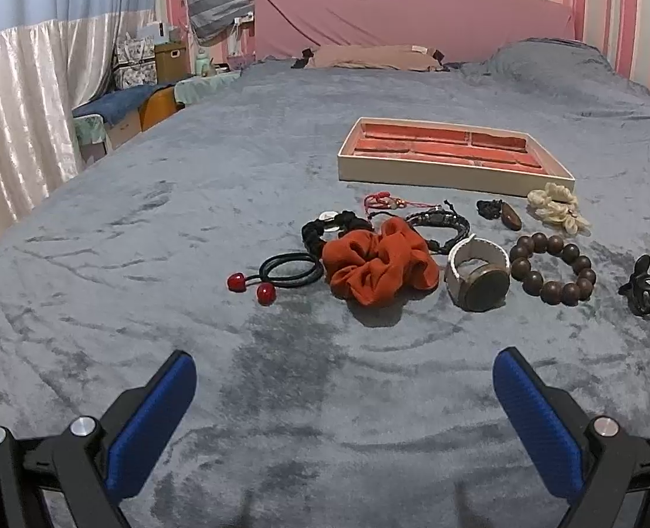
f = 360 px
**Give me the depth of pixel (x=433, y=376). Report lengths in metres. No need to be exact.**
Pixel (x=433, y=376) sits about 0.22 metres away.

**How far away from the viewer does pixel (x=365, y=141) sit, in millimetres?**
Roughly 617 millimetres from the viewpoint.

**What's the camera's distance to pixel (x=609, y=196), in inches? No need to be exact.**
Its depth is about 17 inches.

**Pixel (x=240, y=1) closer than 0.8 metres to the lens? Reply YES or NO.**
NO

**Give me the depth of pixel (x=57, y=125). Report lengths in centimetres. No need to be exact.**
About 120 centimetres.

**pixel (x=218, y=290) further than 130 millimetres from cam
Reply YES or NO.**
YES

